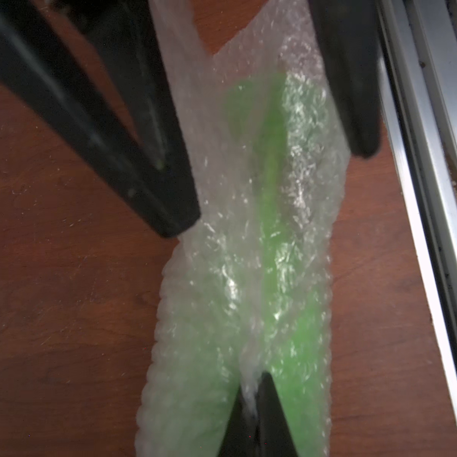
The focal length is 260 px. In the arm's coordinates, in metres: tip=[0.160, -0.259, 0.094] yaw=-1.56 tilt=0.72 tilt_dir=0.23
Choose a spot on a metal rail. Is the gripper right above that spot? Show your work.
Metal rail: pixel (452, 237)
Spot straight below the gripper: (282, 342)
Offset right in the picture: about 0.115 m
Offset up in the picture: about 0.065 m
Picture right, in the arm's axes = (cos(yaw), sin(yaw)) = (cos(-1.56), sin(-1.56)) = (0.011, -1.000)
Picture up, in the arm's axes = (-sin(yaw), cos(yaw)) = (1.000, 0.011)
Move = offset right * picture right + offset up * picture up = 0.115 * (0.011, -1.000) + 0.065 * (1.000, 0.011) = (0.066, -0.114) m
New position = tip + move = (0.160, -0.259) + (0.066, -0.114) = (0.226, -0.373) m
Distance to move = sqrt(0.066^2 + (-0.114)^2) = 0.132 m
Lined up (within 0.02 m)? 0.132 >= 0.02, so no
